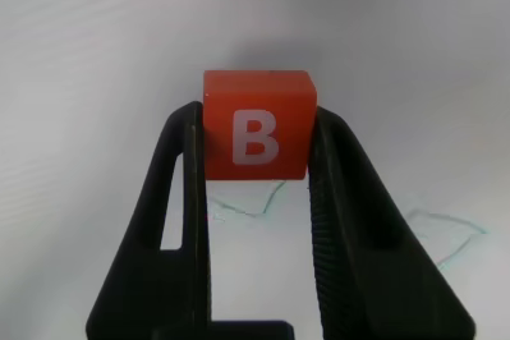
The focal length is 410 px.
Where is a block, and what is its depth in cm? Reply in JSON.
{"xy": [257, 102], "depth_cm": 11.2}
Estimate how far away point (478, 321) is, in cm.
26.6
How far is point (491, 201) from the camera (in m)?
0.21
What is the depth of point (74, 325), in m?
0.28
